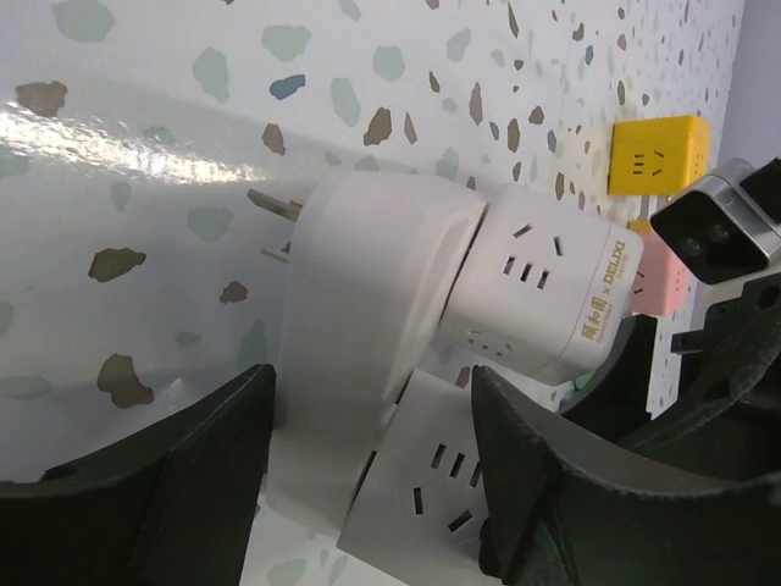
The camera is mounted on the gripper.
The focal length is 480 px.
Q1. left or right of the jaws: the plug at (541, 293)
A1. right

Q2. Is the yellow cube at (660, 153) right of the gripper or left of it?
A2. right

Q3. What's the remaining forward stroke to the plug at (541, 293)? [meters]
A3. 0.025

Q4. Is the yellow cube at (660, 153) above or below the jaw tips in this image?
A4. above

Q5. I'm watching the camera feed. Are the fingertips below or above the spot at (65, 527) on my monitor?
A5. above

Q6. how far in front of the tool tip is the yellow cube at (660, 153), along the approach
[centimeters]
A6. 24.2

